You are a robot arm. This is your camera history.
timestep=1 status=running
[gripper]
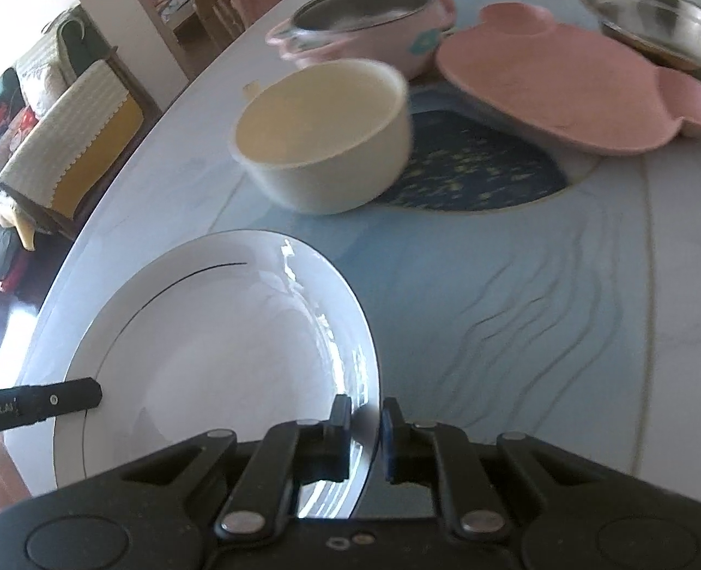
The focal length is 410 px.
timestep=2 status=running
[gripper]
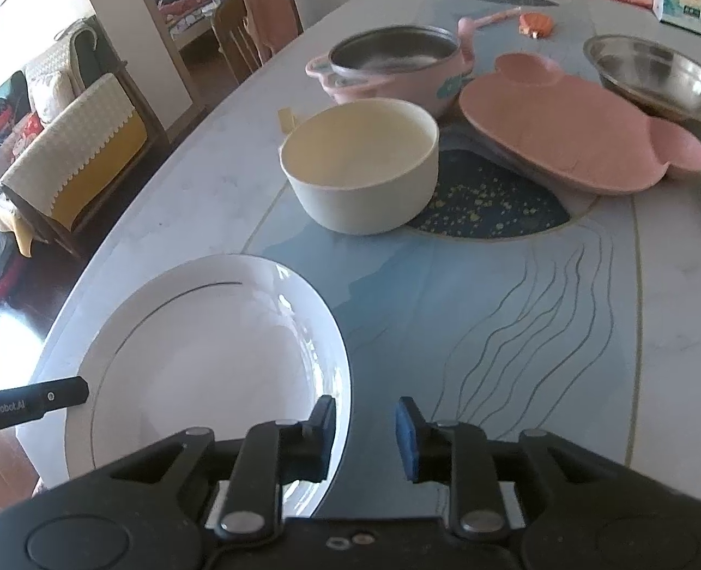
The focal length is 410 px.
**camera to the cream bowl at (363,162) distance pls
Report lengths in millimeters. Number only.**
320

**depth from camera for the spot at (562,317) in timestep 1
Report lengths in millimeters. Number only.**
187

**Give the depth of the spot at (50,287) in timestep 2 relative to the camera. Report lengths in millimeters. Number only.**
1590

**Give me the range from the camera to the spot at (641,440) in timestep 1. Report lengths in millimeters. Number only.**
145

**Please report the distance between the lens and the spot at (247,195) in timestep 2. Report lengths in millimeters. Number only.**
357

